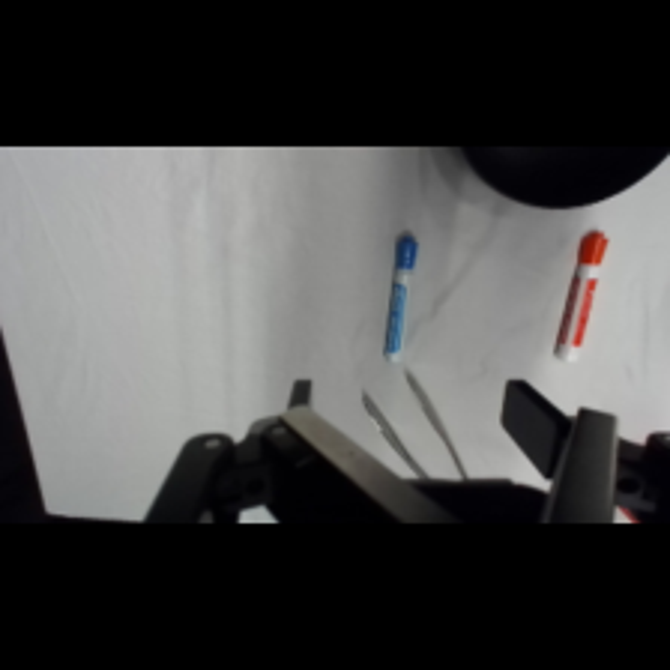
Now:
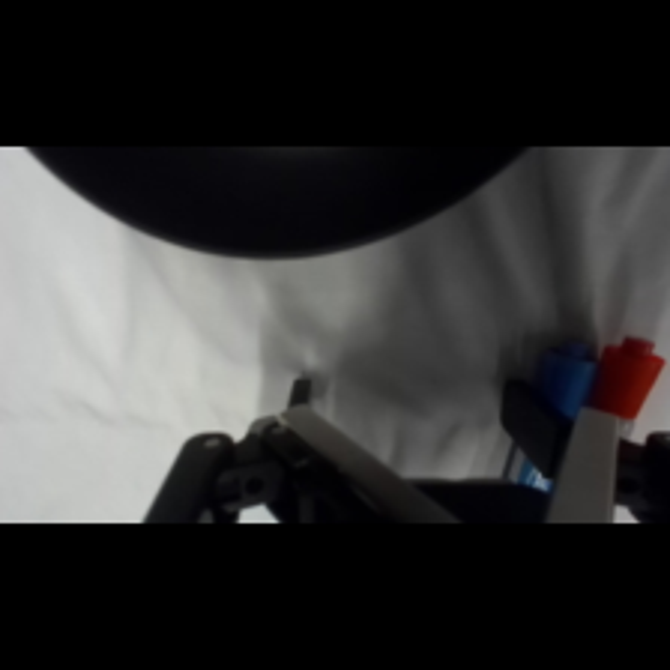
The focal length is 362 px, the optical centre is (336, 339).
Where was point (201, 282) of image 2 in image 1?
[466, 227]
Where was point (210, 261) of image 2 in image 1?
[472, 217]
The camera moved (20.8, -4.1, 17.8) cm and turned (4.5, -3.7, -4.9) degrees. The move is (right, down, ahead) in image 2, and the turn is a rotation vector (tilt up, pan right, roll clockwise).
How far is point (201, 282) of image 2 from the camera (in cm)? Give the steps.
Same point in image 1: (466, 227)
Lens distortion: small
Corrected for the turn = (466, 227) rotated by (-4.5, 3.7, 4.9) degrees = (498, 267)
Parallax in x = 498 - 201 = 297 px
Pixels from centre = 498 - 336 = 162 px
Depth = (focal length * move right - pixels from centre * move ahead) / parallax = (362 * 20.8 - 162 * 17.8) / 297 = (7529.6 - 2883.6) / 297 = 4646 / 297 = 15.6 cm
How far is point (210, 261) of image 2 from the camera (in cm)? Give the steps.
Same point in image 1: (472, 217)
Lens distortion: small
Corrected for the turn = (472, 217) rotated by (-4.5, 3.7, 4.9) degrees = (505, 258)
Parallax in x = 505 - 210 = 295 px
Pixels from centre = 505 - 336 = 169 px
Depth = (focal length * move right - pixels from centre * move ahead) / parallax = (362 * 20.8 - 169 * 17.8) / 295 = (7529.6 - 3008.2) / 295 = 4521.4 / 295 = 15.3 cm
